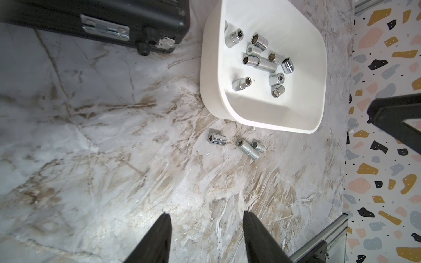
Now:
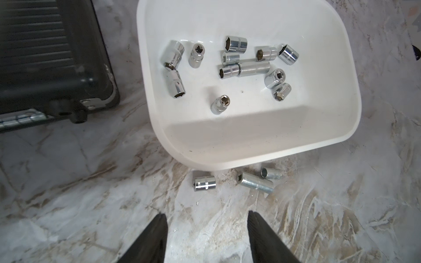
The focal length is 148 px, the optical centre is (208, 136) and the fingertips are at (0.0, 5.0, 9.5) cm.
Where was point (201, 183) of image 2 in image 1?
[217, 138]
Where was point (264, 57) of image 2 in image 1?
[274, 61]
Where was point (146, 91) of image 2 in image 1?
[219, 49]
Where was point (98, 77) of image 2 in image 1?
[186, 25]
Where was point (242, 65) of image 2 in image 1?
[261, 60]
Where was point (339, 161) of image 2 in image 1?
[295, 153]
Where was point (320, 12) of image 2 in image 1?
[316, 45]
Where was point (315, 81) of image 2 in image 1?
[299, 91]
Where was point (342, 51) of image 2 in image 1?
[321, 76]
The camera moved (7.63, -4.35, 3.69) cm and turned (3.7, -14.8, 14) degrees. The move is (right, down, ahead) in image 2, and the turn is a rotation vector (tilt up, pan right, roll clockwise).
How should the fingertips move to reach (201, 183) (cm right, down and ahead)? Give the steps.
Same point in image 1: (217, 138)
Lens distortion: small
Corrected for the turn = (217, 138) rotated by (-3.7, 14.8, -14) degrees = (258, 141)
Parallax in x = 258 - 201 = 57 px
Pixels from centre = 258 - 208 = 50 px
Depth = (focal length · move right - pixels from centre · move ahead) / parallax = (148 · 7.63 - 50 · 3.69) / 57 = (1129.24 - 184.5) / 57 = 944.74 / 57 = 16.6 cm
Right of the camera ≈ -0.7 cm
Down from the camera ≈ 4.9 cm
From the fingertips = (right, down, depth) - fingertips = (-0.7, 4.9, 16.6) - (0.0, 5.0, 9.5) = (-0.7, -0.1, 7.1) cm
If I closed now, would that point be between the fingertips? no
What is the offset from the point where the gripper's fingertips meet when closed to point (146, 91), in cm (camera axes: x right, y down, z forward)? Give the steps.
Same point in image 1: (219, 49)
Lens distortion: small
Corrected for the turn = (219, 49) rotated by (-3.7, 14.8, -14) degrees = (237, 54)
Parallax in x = 237 - 146 = 91 px
Pixels from centre = 237 - 208 = 29 px
Depth = (focal length · move right - pixels from centre · move ahead) / parallax = (148 · 7.63 - 29 · 3.69) / 91 = (1129.24 - 107.01) / 91 = 1022.23 / 91 = 11.2 cm
Right of the camera ≈ -4.7 cm
Down from the camera ≈ -3.2 cm
From the fingertips = (right, down, depth) - fingertips = (-4.7, -3.2, 11.2) - (0.0, 5.0, 9.5) = (-4.7, -8.2, 1.7) cm
If I closed now, would that point be between the fingertips? no
